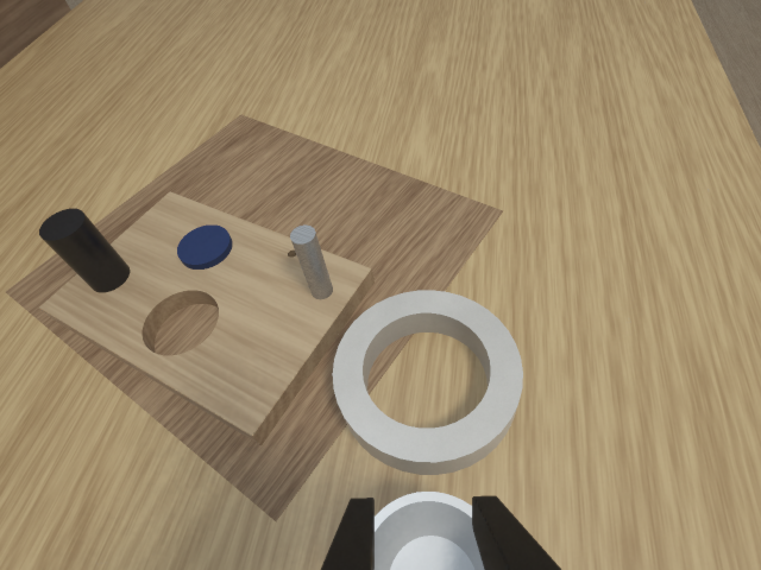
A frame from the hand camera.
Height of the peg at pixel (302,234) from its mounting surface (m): 0.06
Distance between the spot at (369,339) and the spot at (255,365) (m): 0.08
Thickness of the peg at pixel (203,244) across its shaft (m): 0.04
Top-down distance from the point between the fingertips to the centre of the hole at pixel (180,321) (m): 0.22
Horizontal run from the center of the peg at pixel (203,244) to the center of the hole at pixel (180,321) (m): 0.07
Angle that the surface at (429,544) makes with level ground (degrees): 0
